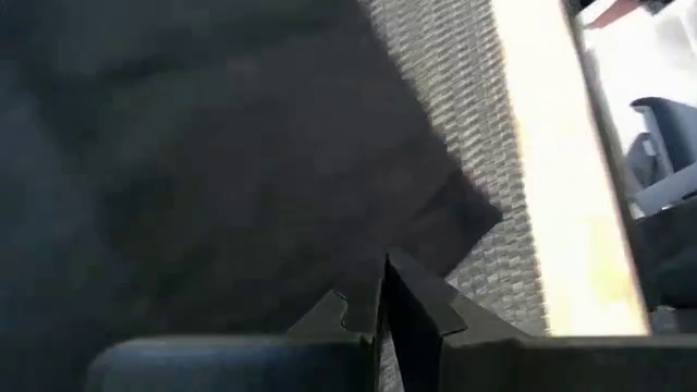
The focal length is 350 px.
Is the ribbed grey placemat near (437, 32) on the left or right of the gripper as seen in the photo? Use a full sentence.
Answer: The lateral correction needed for the ribbed grey placemat near (437, 32) is to the right.
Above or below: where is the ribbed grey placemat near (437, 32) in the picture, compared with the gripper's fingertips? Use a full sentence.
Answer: The ribbed grey placemat near (437, 32) appears above the gripper's fingertips in the picture.
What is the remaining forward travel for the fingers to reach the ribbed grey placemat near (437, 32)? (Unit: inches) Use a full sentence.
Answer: Moving straight along its axis, the tool tip reaches the level of the ribbed grey placemat near (437, 32) after 3.6 in.
